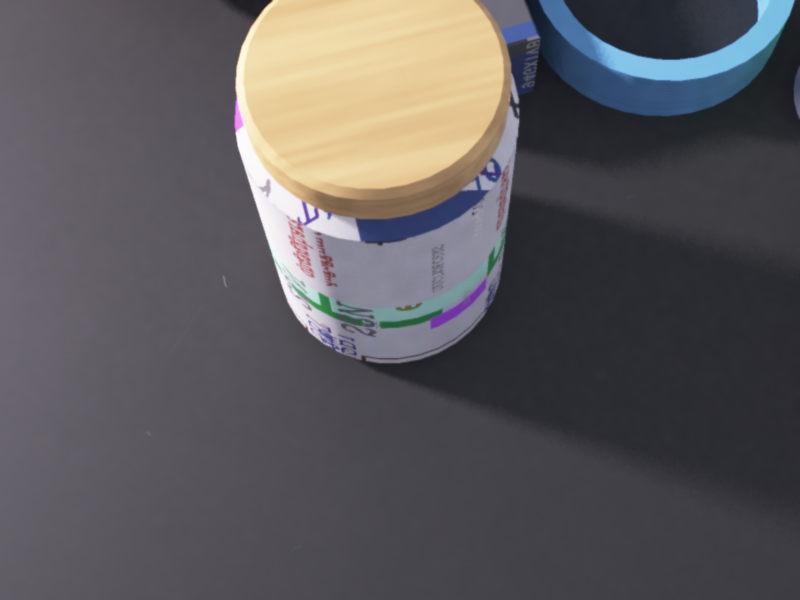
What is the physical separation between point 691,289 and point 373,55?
0.160m

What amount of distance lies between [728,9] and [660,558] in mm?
201

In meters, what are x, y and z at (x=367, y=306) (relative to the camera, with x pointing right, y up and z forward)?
(-0.009, -0.002, 0.359)

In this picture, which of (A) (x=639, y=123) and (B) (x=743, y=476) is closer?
(B) (x=743, y=476)

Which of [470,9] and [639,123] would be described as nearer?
[470,9]

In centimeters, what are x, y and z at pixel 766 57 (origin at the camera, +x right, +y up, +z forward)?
(12.8, 8.4, 43.9)

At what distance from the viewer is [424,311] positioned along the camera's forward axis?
14.48 inches

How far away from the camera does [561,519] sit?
1.291 ft

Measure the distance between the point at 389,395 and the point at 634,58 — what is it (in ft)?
0.459

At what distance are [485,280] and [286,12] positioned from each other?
4.22 inches

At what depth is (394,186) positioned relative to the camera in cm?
29.9

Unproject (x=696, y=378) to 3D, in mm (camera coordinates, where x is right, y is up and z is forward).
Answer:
(96, -25, 409)

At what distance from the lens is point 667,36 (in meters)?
0.455

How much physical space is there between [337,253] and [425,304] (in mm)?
45

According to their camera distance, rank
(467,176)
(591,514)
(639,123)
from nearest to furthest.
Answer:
(467,176) → (591,514) → (639,123)

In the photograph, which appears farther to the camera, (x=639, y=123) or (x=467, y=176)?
(x=639, y=123)

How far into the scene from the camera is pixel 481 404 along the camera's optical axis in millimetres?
408

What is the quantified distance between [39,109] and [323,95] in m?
0.182

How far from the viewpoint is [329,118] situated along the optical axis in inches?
12.04

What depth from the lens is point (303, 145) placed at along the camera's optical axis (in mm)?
303

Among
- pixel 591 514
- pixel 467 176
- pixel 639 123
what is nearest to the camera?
pixel 467 176

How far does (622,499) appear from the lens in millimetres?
395

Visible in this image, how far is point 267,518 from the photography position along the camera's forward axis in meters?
0.396
